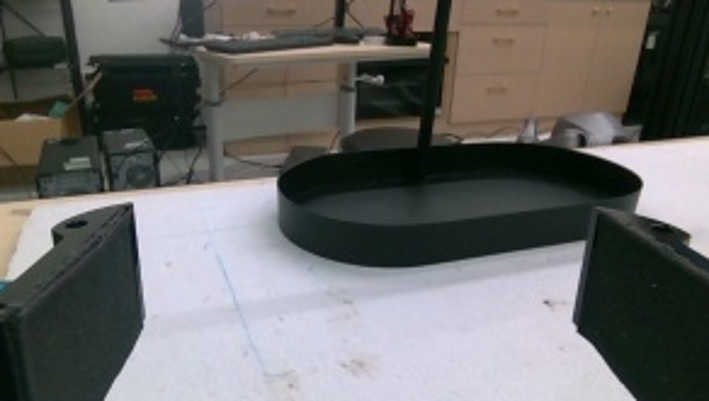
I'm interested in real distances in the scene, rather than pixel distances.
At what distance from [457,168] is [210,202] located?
0.765ft

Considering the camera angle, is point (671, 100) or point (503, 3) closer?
point (671, 100)

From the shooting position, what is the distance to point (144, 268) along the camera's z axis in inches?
12.94

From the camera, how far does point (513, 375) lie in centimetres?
25.2

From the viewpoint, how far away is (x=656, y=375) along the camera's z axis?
80mm

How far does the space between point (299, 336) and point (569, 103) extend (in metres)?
3.490

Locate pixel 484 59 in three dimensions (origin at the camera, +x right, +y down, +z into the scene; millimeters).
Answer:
(735, -807, 3108)

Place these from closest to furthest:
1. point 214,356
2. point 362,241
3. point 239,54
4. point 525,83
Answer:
point 214,356 < point 362,241 < point 239,54 < point 525,83

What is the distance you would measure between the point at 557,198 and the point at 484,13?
279.0cm

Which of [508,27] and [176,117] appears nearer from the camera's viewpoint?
[176,117]

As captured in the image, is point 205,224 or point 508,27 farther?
point 508,27

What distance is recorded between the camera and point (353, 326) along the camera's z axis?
28.2 cm

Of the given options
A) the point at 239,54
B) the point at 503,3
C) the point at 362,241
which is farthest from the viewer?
the point at 503,3

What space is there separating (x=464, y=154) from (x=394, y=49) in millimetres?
1277

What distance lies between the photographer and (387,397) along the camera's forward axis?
0.233 meters

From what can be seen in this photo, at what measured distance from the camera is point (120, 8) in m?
2.821

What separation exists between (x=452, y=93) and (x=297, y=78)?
98.5 cm

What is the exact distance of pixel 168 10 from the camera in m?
2.913

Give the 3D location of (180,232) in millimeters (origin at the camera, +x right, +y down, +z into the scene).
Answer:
(-129, 23, 382)

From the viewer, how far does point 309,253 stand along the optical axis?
0.357m

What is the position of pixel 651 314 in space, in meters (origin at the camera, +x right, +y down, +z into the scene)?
(0.043, 0.017, 0.081)

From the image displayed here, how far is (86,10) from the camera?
276.6 centimetres

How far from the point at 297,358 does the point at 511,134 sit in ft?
10.754
